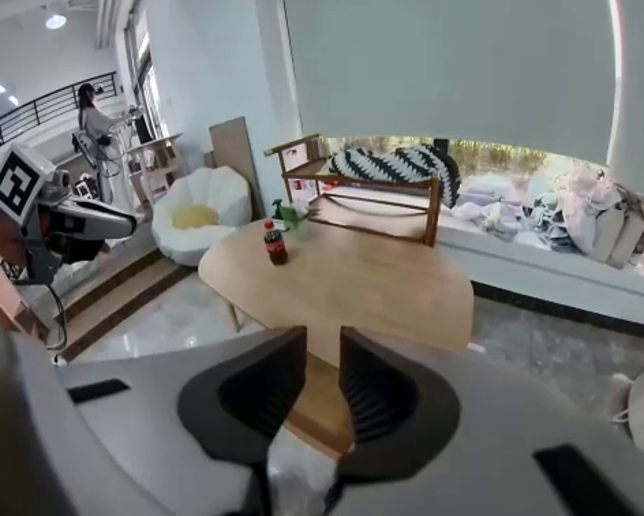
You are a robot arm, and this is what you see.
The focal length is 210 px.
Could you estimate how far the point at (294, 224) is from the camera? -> Approx. 78.7 centimeters.
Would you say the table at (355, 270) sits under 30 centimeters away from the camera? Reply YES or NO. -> NO.
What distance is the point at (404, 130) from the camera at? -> Approx. 90.2 centimeters.
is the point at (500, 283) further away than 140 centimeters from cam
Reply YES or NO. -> NO.
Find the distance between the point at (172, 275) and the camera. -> Approx. 139.9 centimeters.
